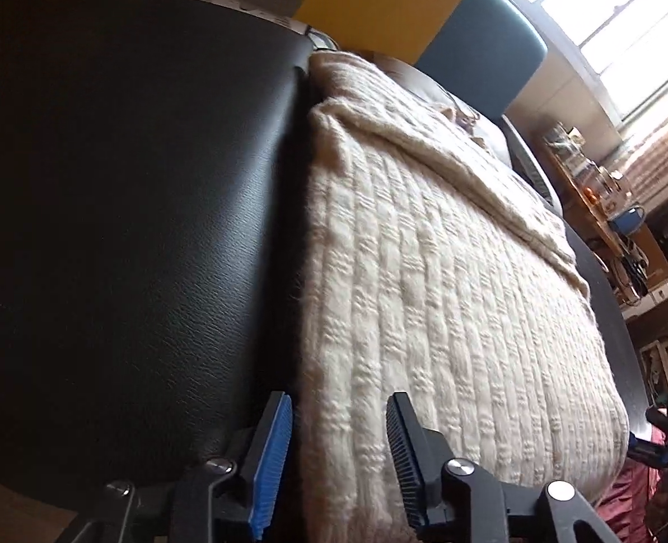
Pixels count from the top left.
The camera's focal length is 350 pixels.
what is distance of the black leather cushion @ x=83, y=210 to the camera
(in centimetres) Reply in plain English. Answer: The camera sees the black leather cushion @ x=83, y=210 at a depth of 14.6 cm.
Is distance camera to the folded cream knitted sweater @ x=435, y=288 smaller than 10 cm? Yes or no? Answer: no
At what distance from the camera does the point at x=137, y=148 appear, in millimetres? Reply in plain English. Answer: The point at x=137, y=148 appears at a camera distance of 186 mm.
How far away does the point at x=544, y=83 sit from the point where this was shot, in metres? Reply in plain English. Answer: Seen from the camera, the point at x=544, y=83 lies at a depth of 1.137 m.
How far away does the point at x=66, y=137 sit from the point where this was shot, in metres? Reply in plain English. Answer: Along the camera's viewing axis, the point at x=66, y=137 is 0.162 m out.
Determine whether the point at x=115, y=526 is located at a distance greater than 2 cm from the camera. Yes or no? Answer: yes
